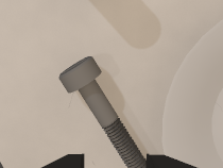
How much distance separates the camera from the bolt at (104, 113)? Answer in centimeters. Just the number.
25.2
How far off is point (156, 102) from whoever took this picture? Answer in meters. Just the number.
0.277
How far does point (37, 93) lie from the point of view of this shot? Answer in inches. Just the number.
10.6
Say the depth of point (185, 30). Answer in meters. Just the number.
0.267
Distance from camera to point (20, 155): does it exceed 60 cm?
Nope.
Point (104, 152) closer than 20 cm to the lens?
Nope.
